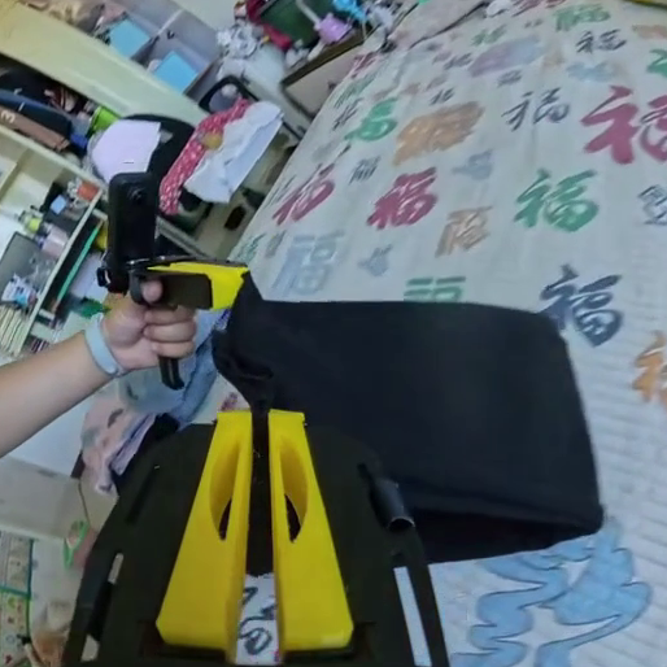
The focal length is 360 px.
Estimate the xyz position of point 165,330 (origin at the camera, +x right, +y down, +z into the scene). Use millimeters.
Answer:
(-147, -7, 302)

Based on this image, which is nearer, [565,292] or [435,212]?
[565,292]

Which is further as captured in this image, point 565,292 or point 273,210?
point 273,210

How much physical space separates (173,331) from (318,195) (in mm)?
511

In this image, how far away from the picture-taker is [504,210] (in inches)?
15.92

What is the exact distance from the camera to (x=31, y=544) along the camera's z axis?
129.3 cm

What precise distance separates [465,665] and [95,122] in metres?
2.76

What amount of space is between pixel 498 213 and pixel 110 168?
1618 millimetres

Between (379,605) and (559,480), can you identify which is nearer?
(379,605)

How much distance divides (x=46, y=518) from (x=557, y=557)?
102.53 inches

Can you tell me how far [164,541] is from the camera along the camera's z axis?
0.06 meters

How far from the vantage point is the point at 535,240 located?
0.36 meters

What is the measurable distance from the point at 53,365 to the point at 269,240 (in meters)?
0.54

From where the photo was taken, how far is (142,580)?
52 mm

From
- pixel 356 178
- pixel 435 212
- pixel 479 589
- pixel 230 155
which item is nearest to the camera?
pixel 479 589

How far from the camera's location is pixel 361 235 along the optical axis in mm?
563

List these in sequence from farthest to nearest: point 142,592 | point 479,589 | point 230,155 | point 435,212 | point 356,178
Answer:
point 230,155, point 356,178, point 435,212, point 479,589, point 142,592

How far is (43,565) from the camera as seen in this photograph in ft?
3.95

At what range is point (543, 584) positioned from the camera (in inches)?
7.82

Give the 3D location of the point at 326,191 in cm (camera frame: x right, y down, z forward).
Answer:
(-0.7, -27.9, 71.0)

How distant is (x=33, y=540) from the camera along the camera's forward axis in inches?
52.18

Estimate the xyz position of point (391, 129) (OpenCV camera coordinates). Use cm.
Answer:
(12.6, -40.9, 69.3)

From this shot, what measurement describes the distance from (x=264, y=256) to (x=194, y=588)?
72.8 centimetres
